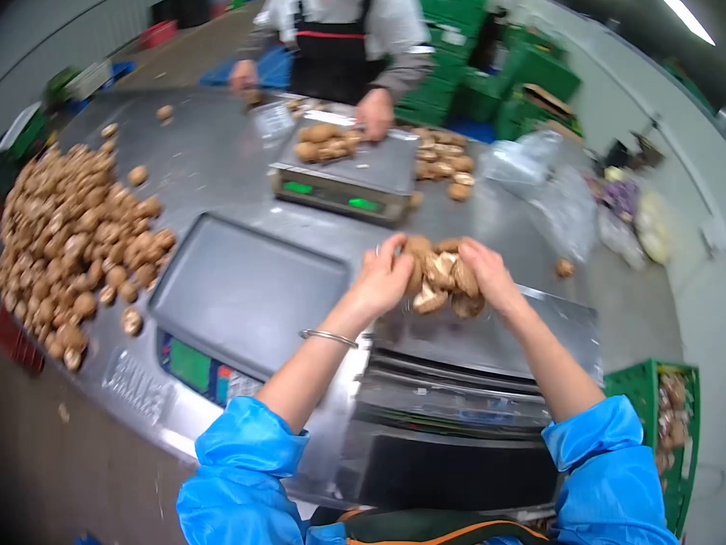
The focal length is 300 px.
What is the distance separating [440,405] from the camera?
400 mm

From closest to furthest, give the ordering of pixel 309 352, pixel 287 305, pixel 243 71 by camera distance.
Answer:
pixel 309 352
pixel 287 305
pixel 243 71

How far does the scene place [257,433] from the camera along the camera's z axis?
227mm

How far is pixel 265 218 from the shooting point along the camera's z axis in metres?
0.738

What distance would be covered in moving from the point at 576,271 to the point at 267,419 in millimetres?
996

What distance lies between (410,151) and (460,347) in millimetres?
538

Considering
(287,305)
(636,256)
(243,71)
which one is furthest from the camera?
(636,256)

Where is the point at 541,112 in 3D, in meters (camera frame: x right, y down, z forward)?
(1.409, -1.276, 1.809)

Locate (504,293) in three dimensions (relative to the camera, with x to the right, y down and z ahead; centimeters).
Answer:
(17.0, 2.7, 33.0)

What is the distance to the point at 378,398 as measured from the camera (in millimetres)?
397

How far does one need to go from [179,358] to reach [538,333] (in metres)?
0.582

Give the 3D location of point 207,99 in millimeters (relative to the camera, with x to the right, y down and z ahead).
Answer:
(-658, -702, 951)

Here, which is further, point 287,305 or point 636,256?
point 636,256

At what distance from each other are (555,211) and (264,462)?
106.5cm

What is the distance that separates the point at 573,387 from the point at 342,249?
0.532 meters

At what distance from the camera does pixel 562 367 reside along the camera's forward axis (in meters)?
0.283

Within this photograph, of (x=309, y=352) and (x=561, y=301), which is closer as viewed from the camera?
(x=309, y=352)

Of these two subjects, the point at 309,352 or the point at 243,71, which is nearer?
the point at 309,352

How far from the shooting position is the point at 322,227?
732mm

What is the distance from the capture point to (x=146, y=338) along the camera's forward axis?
1.714 ft

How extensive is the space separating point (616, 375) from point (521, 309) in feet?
1.965

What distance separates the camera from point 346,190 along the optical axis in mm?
685

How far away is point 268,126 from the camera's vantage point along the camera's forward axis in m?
0.871
